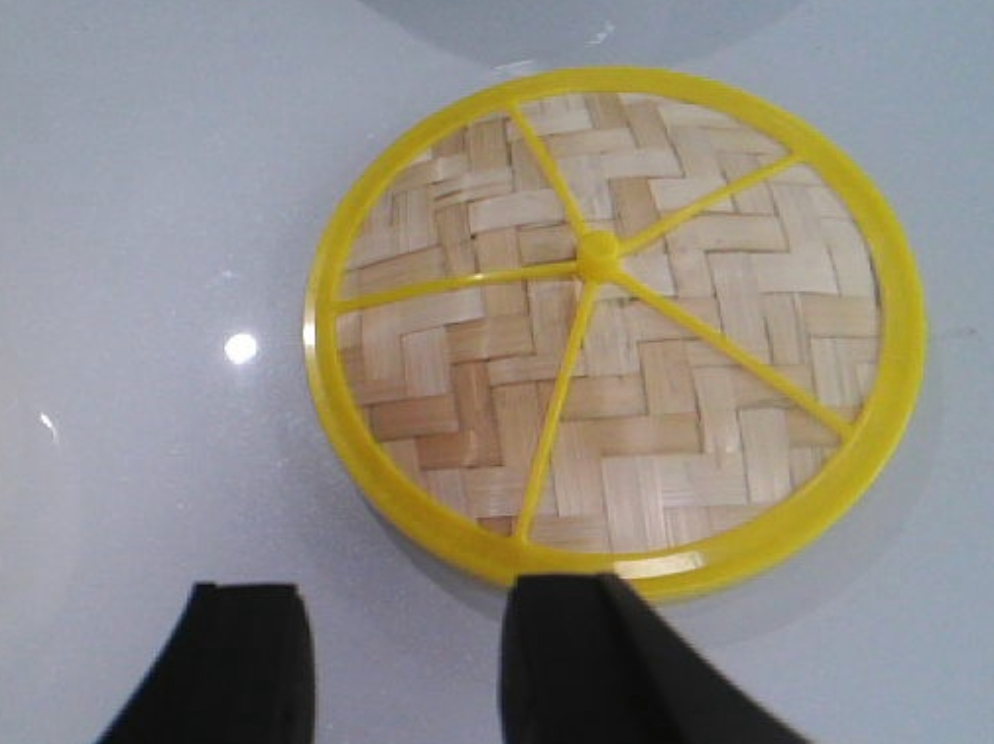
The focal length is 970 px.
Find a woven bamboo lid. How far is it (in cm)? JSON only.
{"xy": [617, 321], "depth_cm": 33.0}
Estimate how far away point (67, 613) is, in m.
0.354
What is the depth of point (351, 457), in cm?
34.6
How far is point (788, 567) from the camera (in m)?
0.325
